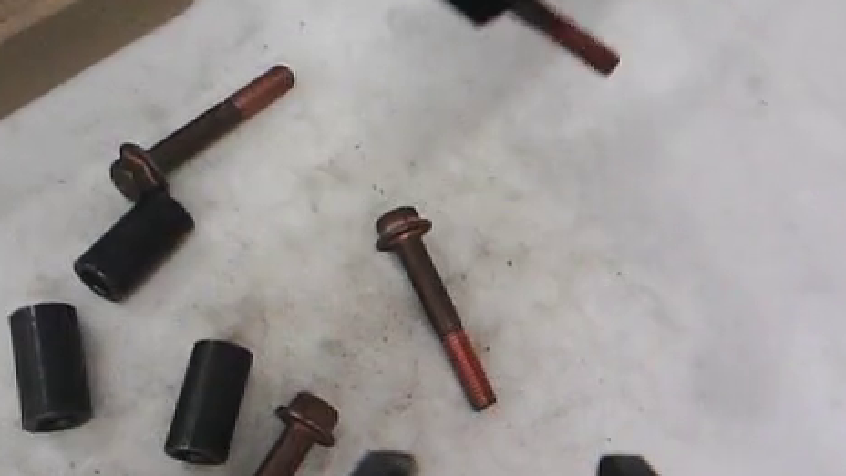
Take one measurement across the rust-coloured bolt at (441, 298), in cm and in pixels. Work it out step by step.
Real size ≈ 6.2 cm
Opposite edges: (391, 212), (484, 371)
Size in the image = √((484 − 391)² + (371 − 212)²) = 184 px
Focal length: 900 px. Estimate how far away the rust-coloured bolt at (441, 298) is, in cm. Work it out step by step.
Distance from the camera = focal length × real size ÷ size in the image = 900 × 6.2 ÷ 184 = 30.3 cm
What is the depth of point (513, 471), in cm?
29.5
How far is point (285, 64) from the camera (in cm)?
32.8
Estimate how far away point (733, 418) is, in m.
0.328
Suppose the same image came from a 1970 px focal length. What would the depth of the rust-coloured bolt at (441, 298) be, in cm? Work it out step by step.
Distance from the camera = focal length × real size ÷ size in the image = 1970 × 6.2 ÷ 184 = 66.4 cm
